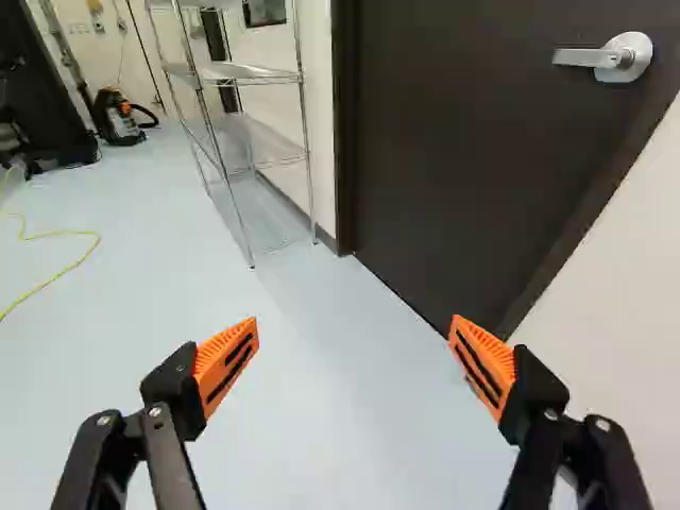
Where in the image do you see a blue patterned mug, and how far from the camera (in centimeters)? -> No blue patterned mug in view.
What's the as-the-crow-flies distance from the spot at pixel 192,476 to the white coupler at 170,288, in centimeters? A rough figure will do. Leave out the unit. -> Not in view.
